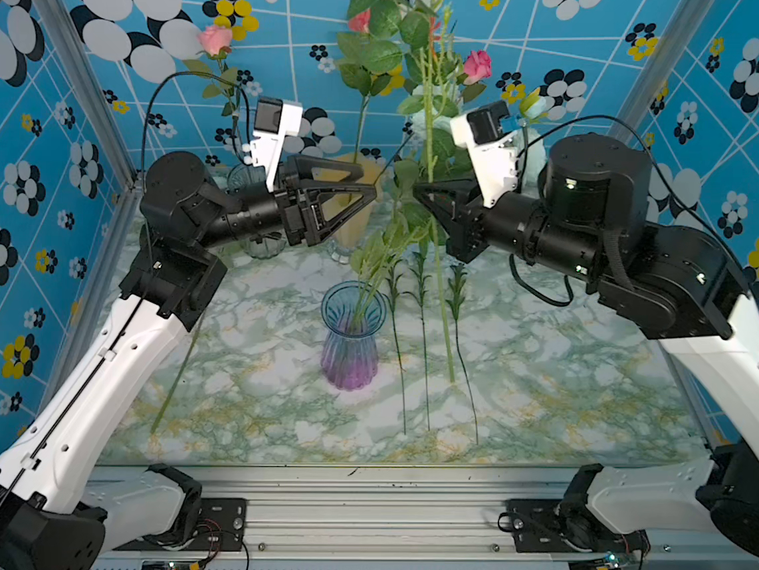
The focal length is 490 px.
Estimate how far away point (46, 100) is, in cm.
93.3
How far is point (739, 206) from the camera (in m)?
0.837
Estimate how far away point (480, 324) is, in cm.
97.1
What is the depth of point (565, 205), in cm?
39.0
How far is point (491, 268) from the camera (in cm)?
105.7
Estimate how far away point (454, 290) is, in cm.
100.3
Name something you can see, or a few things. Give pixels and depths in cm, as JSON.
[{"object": "purple tinted glass vase", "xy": [355, 312], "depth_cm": 78.0}, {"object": "small pink rose stem", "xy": [478, 65], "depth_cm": 78.8}]
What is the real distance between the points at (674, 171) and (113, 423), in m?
1.087
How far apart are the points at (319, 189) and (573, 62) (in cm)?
81.4
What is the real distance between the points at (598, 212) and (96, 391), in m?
0.444
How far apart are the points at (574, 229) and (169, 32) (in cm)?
86.1
